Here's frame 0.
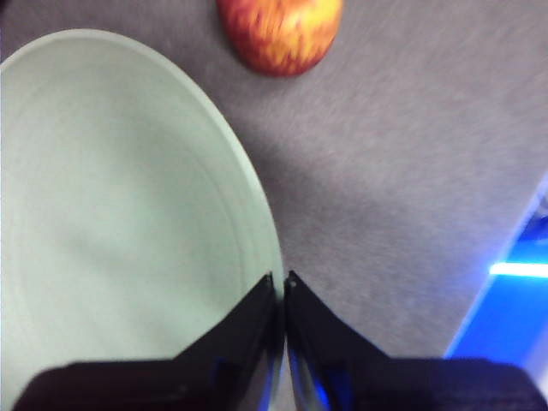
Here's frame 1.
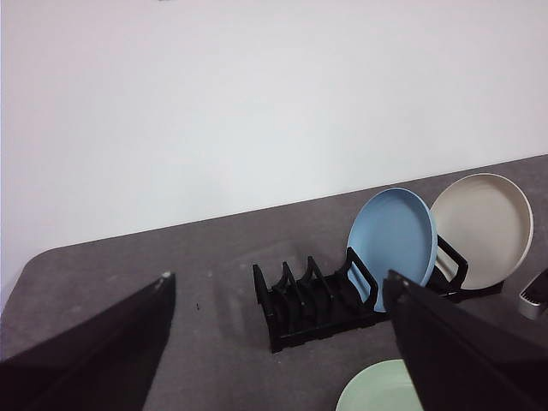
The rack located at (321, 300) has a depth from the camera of 65.6 cm.
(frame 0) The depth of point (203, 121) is 14.8 cm.
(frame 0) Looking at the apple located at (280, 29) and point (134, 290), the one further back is the apple located at (280, 29).
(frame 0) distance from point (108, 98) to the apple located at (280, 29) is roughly 10.1 cm
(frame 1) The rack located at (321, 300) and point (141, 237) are 44.9 cm apart.
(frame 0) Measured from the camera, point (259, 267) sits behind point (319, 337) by 6.8 cm.
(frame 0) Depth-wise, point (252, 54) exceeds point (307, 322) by 13.5 cm.
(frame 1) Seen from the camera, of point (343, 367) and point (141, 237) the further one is point (141, 237).
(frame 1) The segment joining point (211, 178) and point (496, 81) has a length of 70.7 cm.
